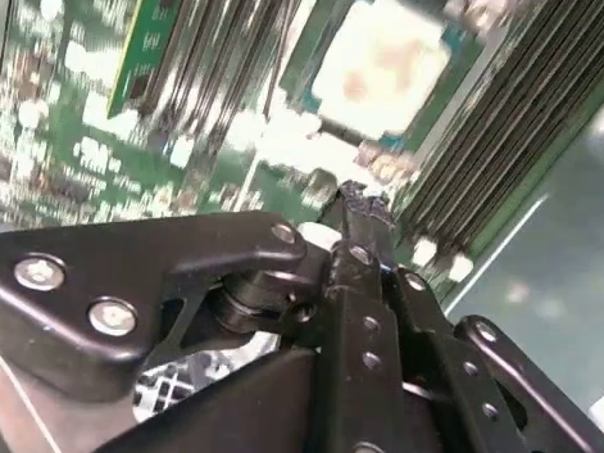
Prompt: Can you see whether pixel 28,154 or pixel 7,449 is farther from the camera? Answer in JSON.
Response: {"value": "pixel 28,154"}

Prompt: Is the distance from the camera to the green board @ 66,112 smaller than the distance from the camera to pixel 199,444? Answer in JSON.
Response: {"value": false}

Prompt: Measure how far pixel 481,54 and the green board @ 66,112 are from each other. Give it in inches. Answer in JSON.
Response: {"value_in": 6.8}

